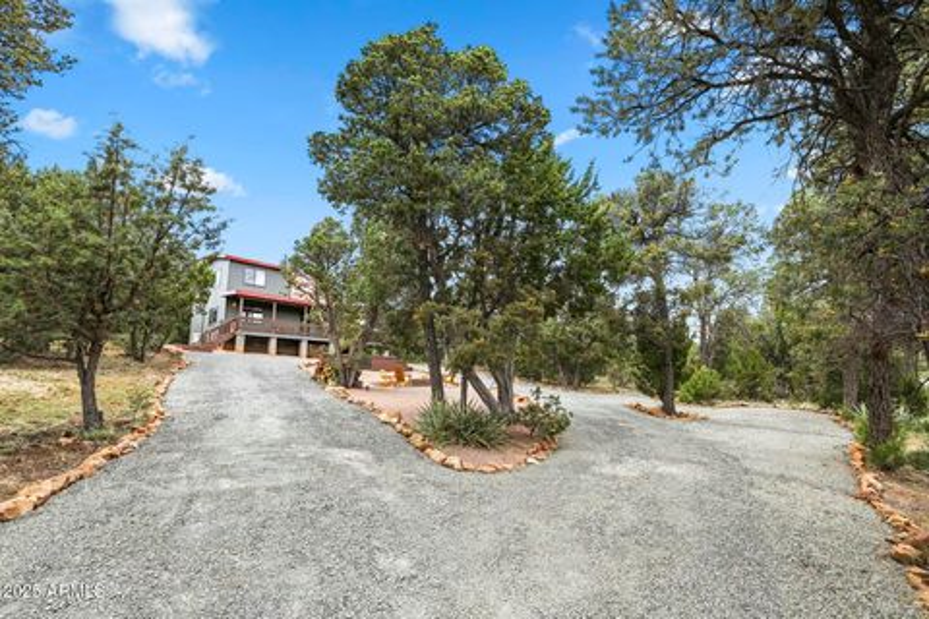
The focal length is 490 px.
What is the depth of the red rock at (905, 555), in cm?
431.6
